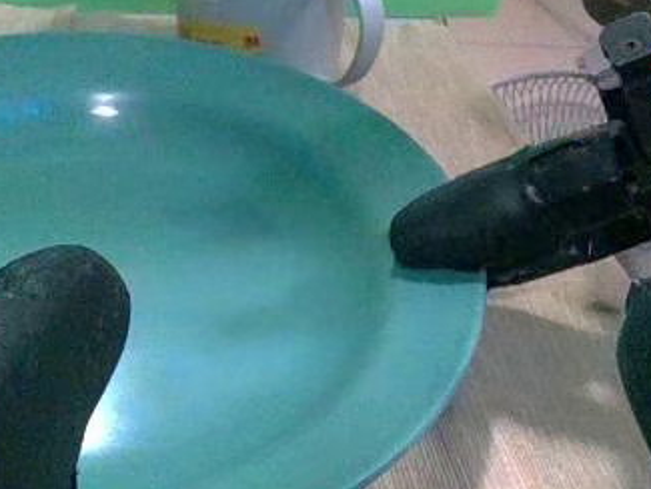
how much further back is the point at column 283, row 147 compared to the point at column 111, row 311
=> That's about 203 mm.
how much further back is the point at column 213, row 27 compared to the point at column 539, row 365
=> That's about 89 mm.
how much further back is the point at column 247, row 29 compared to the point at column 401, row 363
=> That's about 112 mm.
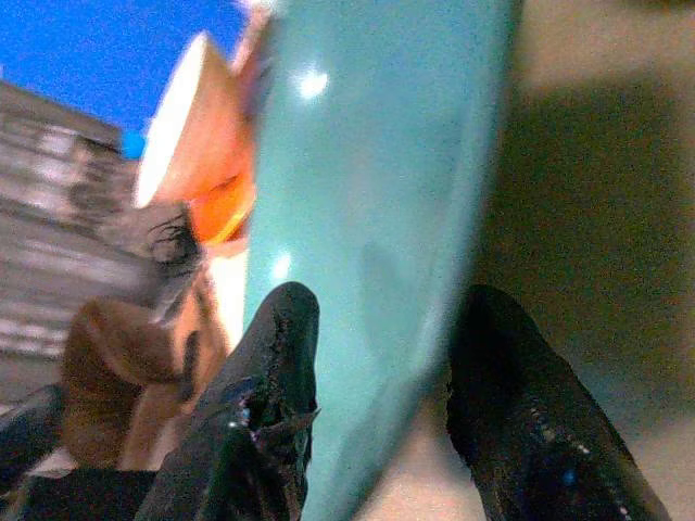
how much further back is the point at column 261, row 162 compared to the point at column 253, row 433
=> That's about 198 mm.
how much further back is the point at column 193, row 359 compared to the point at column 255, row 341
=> That's about 753 mm.
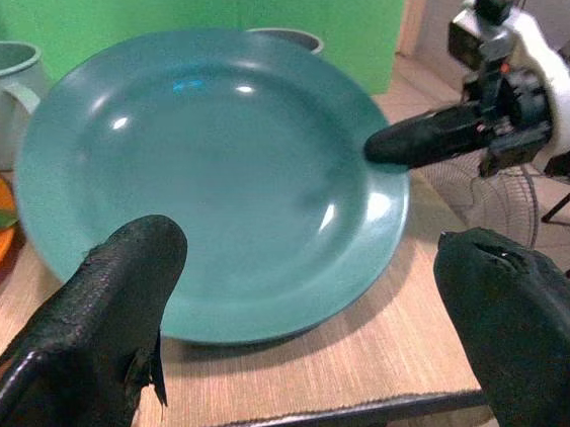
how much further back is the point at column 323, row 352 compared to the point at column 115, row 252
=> That's about 127 mm.
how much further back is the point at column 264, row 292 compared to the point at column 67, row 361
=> That's about 160 mm.
